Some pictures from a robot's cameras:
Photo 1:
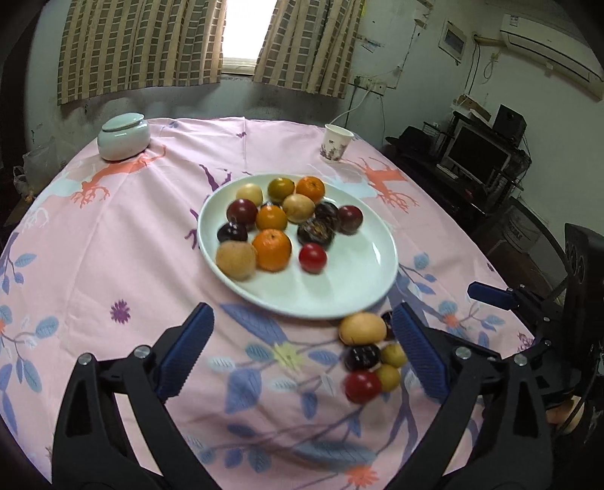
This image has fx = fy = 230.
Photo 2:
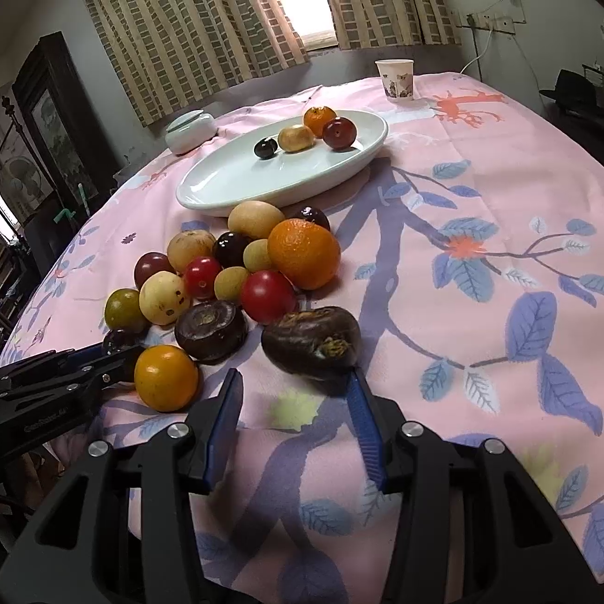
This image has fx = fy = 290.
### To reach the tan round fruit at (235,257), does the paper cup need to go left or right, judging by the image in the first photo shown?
left

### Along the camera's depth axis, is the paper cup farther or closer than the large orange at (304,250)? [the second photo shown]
farther

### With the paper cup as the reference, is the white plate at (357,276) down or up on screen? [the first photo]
down

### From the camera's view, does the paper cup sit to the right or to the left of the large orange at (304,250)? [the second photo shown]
right

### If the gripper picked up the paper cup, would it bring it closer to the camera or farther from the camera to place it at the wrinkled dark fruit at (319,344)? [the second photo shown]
closer

